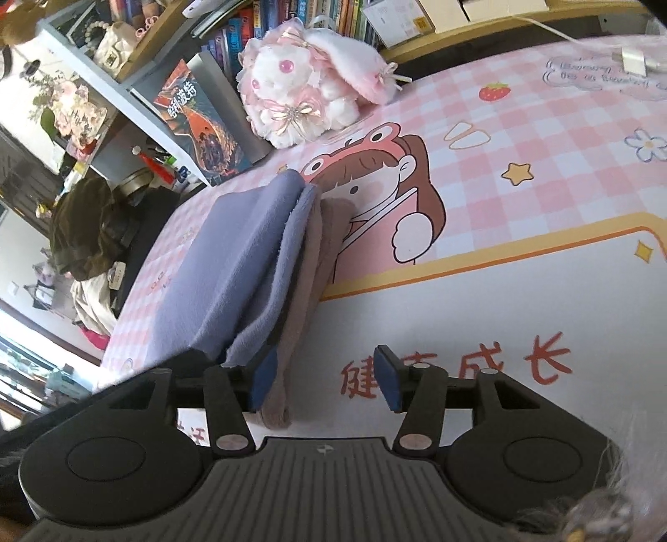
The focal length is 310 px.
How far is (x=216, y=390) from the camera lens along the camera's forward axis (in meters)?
0.079

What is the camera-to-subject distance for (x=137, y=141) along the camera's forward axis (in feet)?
2.864

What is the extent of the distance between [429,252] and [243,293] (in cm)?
13.3

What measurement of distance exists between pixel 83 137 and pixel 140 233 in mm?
298

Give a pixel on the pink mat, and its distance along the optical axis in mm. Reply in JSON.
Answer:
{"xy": [542, 175], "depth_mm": 173}

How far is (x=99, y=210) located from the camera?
664 millimetres

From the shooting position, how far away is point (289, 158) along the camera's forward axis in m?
0.439

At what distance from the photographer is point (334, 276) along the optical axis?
24.8 cm

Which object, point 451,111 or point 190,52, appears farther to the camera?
point 190,52

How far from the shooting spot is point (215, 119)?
0.441 m

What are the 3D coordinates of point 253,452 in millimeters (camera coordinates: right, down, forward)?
(-14, 36, 56)

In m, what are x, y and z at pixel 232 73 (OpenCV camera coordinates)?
(-0.168, -0.384, 0.474)

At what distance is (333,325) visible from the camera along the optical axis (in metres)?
0.221

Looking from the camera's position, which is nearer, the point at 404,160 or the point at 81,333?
the point at 404,160

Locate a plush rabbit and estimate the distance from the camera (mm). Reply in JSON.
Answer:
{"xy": [309, 79], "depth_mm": 333}

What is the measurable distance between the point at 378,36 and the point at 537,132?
312 millimetres

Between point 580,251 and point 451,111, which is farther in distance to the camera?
point 451,111

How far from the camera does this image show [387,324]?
7.69 inches

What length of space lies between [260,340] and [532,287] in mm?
164
